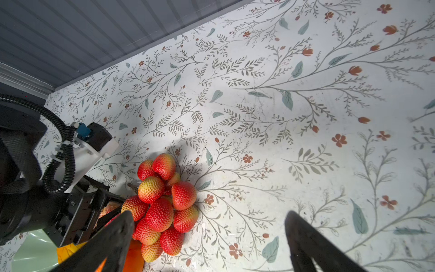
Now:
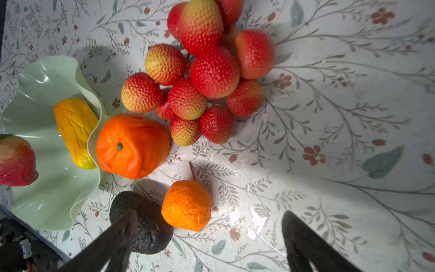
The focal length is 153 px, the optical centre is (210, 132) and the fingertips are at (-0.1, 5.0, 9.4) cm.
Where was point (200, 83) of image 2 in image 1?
[150, 226]
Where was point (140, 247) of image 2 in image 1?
out of view
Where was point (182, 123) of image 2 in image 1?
[147, 246]
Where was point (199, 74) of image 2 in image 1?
[149, 221]
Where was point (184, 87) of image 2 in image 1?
[144, 225]
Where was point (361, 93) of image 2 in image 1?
[249, 203]
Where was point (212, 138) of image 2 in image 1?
[168, 252]
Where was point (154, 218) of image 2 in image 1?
out of view
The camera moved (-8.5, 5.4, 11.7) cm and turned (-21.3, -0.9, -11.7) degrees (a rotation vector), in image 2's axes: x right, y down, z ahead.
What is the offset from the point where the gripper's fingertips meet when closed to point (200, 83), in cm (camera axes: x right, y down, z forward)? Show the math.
In image 1: (150, 226)
Lens distortion: small, but non-square pixels can throw off triangulation
Depth ≈ 11.8 cm
Right of the camera ≈ -0.7 cm
Down from the camera ≈ -3.6 cm
From the fingertips = (right, down, depth) - fingertips = (-0.7, -3.6, 11.8) - (-0.1, 5.0, 9.4) = (-0.6, -8.6, 2.4) cm
Between the fingers? no
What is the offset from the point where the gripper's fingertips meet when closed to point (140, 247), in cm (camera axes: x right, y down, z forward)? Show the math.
In image 1: out of view, so can't triangulate
Depth ≈ 16.2 cm
Right of the camera ≈ -7.4 cm
Down from the camera ≈ 11.4 cm
From the fingertips = (right, down, depth) - fingertips = (-7.4, 11.4, 16.2) - (-0.1, 5.0, 9.4) = (-7.3, 6.4, 6.8) cm
Between the fingers? no
